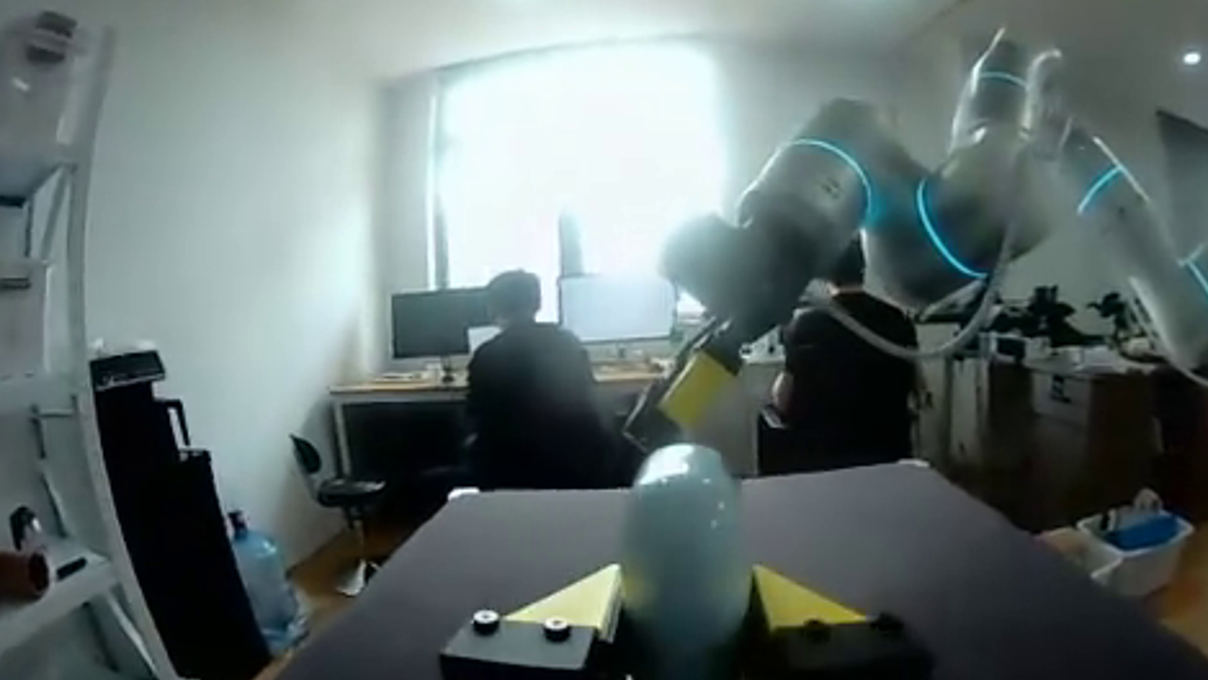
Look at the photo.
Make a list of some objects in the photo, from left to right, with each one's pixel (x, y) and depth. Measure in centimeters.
blue water bottle: [279, 614]; 125.8 cm
black office chair: [356, 500]; 168.4 cm
computer monitor: [423, 323]; 255.7 cm
wooden desk: [423, 418]; 252.5 cm
computer monitor: [593, 307]; 258.7 cm

